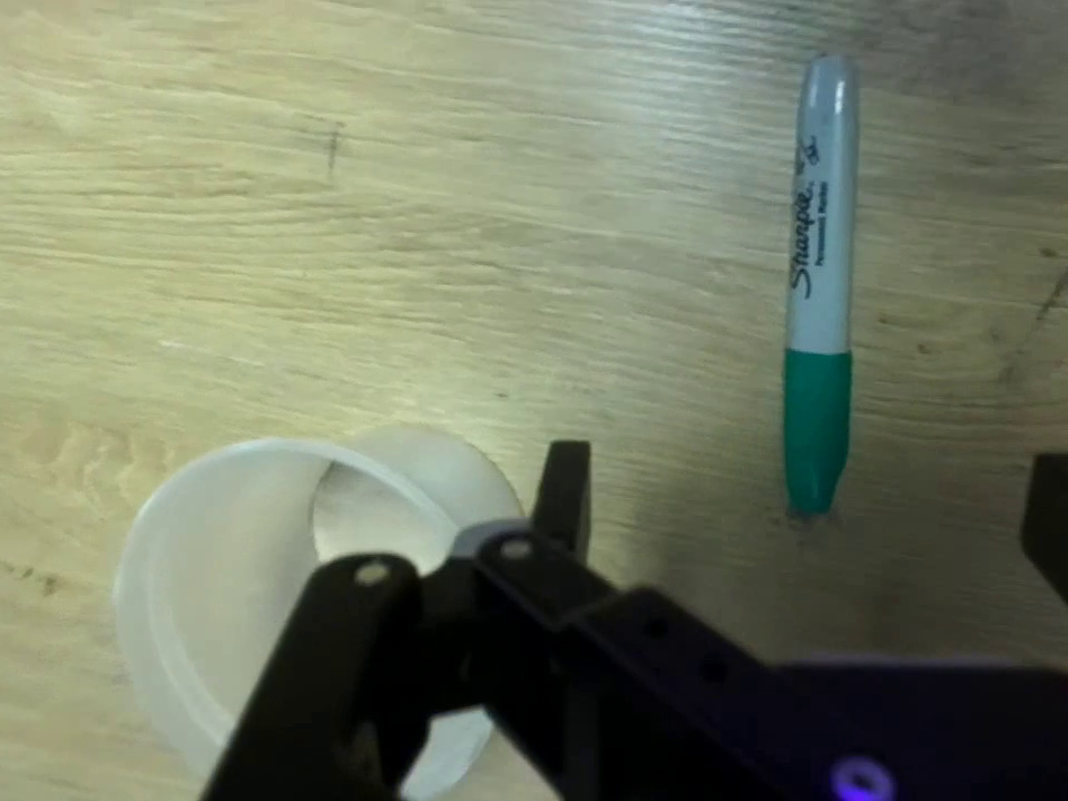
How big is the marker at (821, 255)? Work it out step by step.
Real span: about 14.1 cm
Edges: (812, 514), (829, 55)
Span in the image = sqrt((829 - 812)^2 + (514 - 55)^2) = 459 px
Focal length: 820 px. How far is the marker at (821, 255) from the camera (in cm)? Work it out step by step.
Depth = focal length * real span / span in the image = 820 * 14.1 / 459 = 25.2 cm
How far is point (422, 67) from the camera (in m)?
0.267
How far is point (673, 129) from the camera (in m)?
0.258
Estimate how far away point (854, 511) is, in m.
0.275
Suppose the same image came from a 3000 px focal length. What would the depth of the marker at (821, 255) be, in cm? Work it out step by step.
Depth = focal length * real span / span in the image = 3000 * 14.1 / 459 = 92.2 cm
